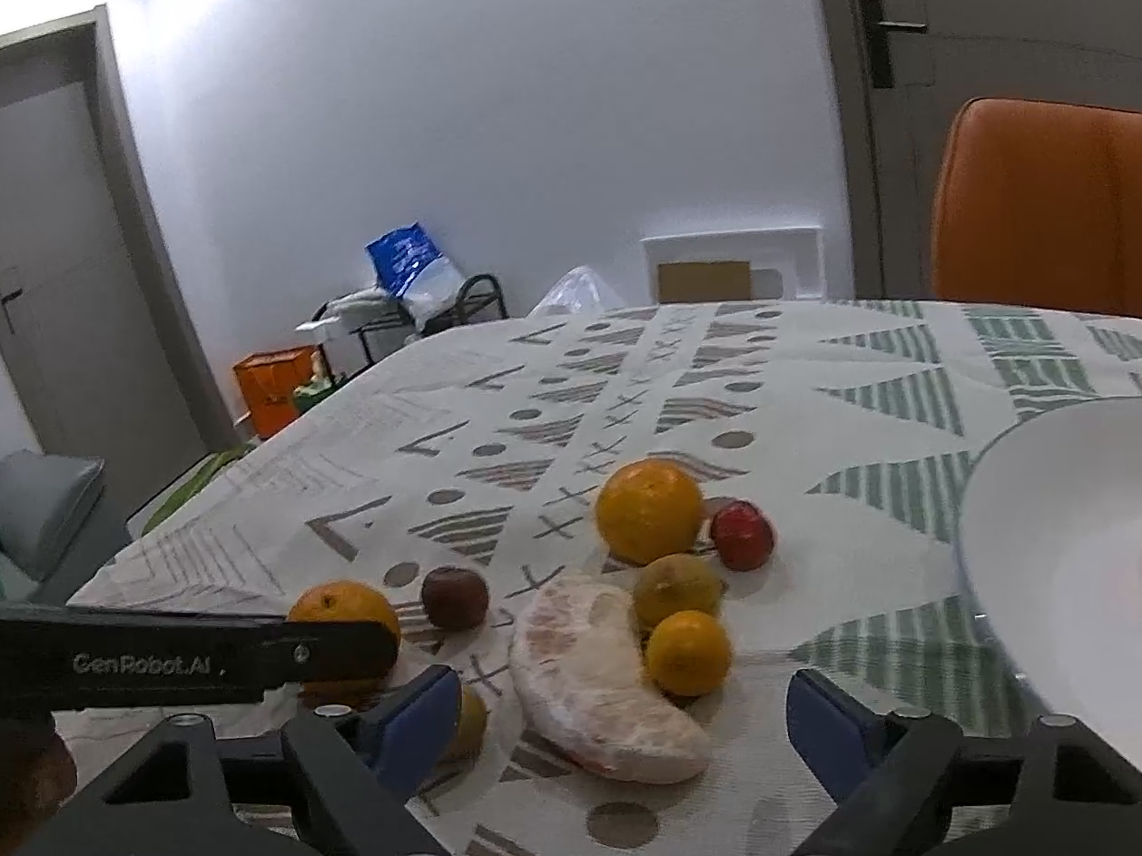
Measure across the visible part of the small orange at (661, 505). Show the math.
Real size ≈ 3.9 cm
Endpoints: (598, 527), (701, 493)
Size in the image = √((701 − 598)² + (527 − 493)²) = 108 px
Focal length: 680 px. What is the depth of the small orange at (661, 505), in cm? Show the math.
Distance from the camera = focal length × real size ÷ size in the image = 680 × 3.9 ÷ 108 = 24.6 cm
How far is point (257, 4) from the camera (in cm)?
153.5
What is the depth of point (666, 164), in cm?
156.5
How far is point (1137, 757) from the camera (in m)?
0.14
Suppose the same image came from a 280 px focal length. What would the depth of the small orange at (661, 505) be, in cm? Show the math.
Distance from the camera = focal length × real size ÷ size in the image = 280 × 3.9 ÷ 108 = 10.1 cm
